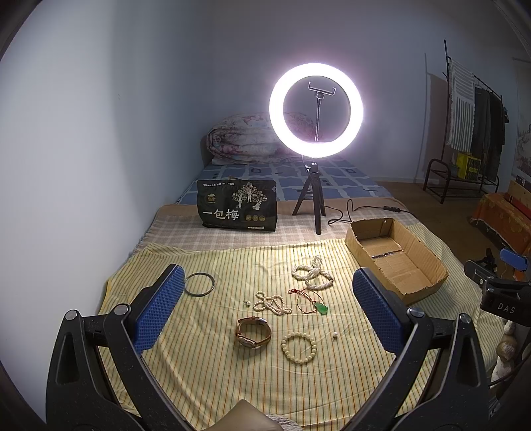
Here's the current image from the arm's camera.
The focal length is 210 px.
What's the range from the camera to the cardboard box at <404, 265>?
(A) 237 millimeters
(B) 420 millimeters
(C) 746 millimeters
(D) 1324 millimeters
B
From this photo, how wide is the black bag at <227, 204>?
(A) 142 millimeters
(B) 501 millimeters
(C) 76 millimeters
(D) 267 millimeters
A
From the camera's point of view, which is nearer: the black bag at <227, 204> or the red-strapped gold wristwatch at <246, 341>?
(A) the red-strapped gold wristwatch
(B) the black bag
A
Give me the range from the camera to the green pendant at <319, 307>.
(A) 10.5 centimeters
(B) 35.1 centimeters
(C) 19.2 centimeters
B
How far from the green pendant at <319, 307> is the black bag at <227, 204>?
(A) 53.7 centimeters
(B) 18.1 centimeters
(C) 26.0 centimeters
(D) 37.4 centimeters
D
